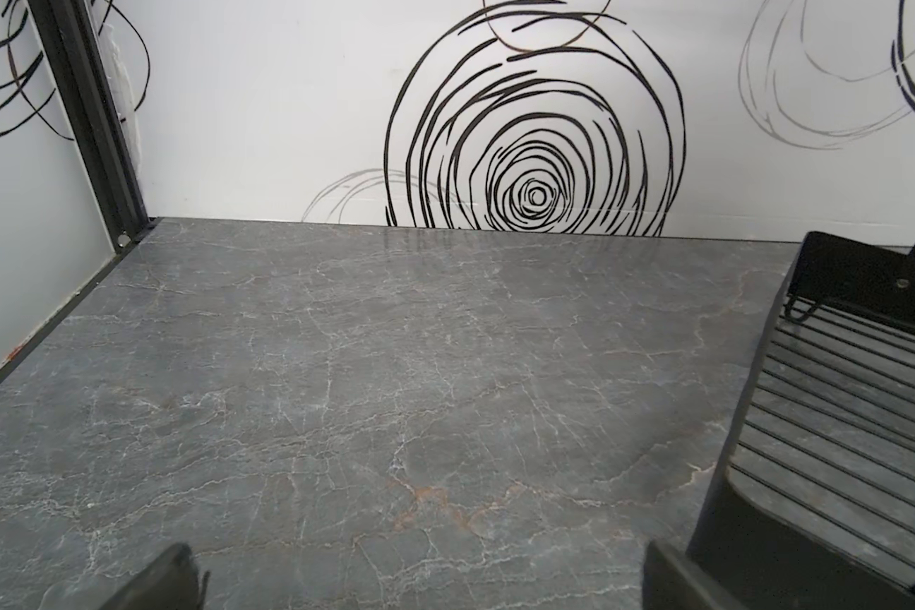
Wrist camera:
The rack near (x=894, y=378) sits 37.7 cm from the gripper's fingertips.
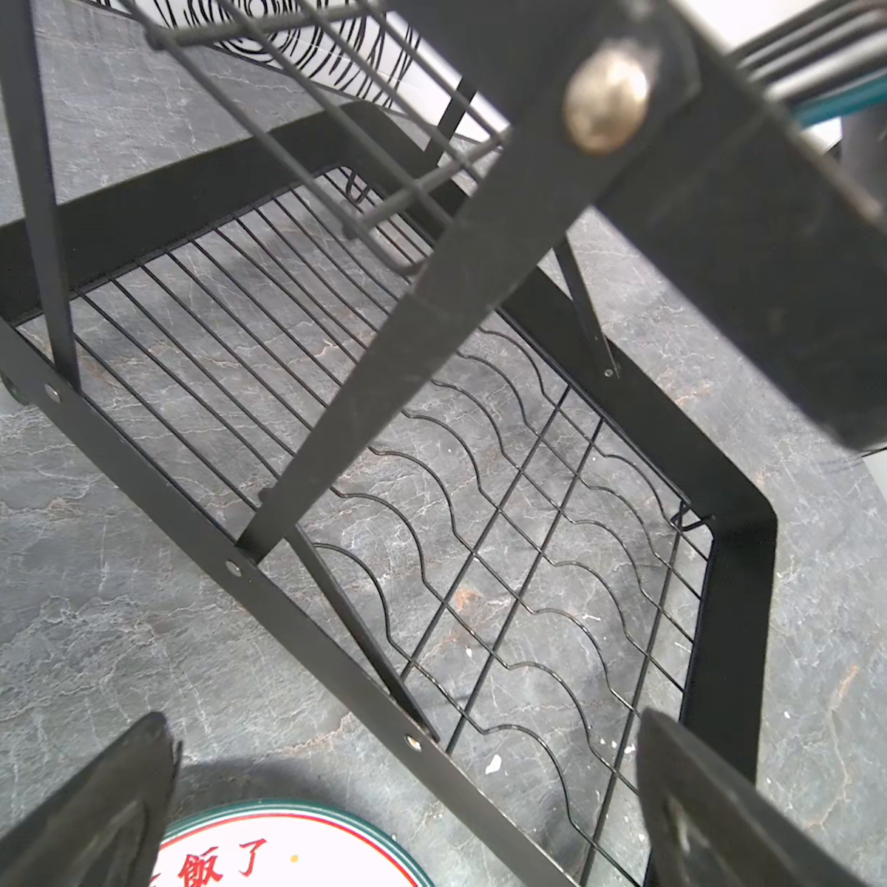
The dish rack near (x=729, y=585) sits 33.7 cm from the gripper's fingertips.
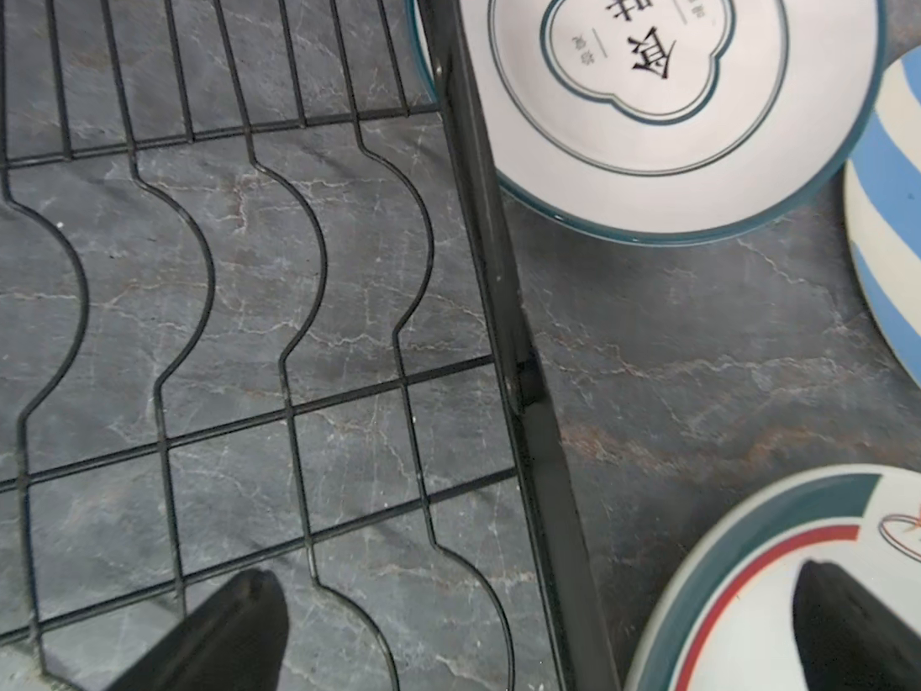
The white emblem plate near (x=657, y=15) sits 24.0 cm from the gripper's fingertips.
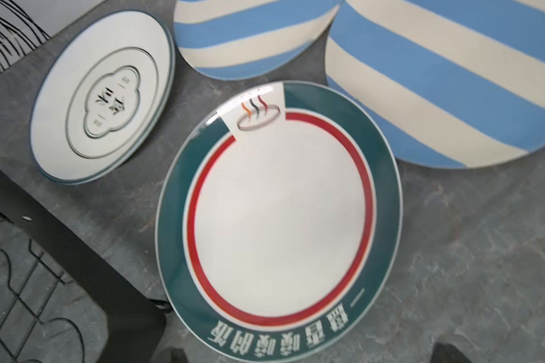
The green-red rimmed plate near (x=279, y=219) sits 15.4 cm from the gripper's fingertips.
